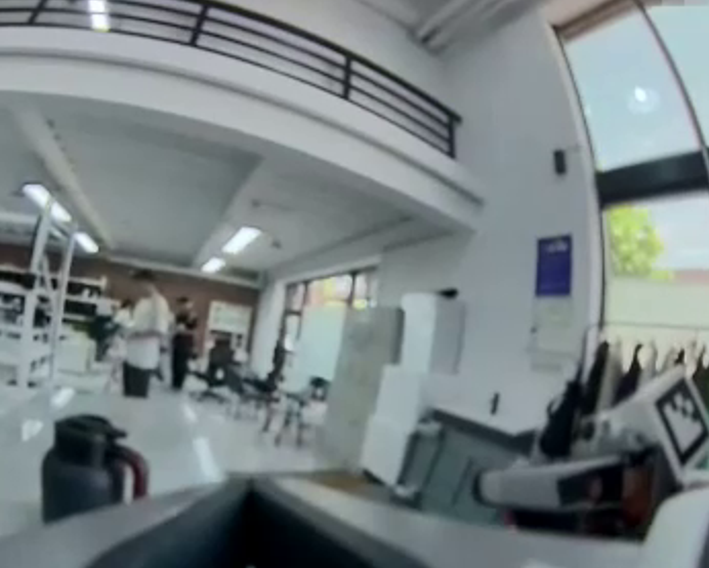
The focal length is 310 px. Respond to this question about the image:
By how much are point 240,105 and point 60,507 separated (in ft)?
7.128

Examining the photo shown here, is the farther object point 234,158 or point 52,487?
point 234,158

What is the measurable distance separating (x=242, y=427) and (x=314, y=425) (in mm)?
1047

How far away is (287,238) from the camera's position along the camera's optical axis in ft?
15.363

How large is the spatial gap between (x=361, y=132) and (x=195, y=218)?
2.814 metres

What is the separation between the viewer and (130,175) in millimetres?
2658

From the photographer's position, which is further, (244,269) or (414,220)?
(244,269)

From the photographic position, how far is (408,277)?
3.682m

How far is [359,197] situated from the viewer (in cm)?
328.1

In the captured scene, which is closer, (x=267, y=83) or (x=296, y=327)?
(x=267, y=83)

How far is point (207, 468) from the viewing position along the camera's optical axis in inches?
25.58

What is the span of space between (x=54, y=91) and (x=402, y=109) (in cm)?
286.6

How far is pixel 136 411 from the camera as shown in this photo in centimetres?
88.6

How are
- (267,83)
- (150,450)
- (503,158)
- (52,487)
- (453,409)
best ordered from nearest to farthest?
(52,487)
(150,450)
(267,83)
(453,409)
(503,158)

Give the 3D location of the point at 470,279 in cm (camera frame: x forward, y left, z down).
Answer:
(299.5, -107.6, -5.0)

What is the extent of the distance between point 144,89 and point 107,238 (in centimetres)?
390.1

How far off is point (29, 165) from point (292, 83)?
3053mm

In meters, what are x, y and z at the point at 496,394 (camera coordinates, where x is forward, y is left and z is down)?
(2.381, -1.148, 0.816)

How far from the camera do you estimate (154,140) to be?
2.173 metres

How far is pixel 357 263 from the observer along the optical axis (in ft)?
14.681

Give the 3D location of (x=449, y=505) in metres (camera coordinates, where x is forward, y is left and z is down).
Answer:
(1.926, -0.772, 1.494)

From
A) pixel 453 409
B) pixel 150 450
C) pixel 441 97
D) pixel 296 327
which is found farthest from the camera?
pixel 296 327

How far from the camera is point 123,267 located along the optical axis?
4.543 metres
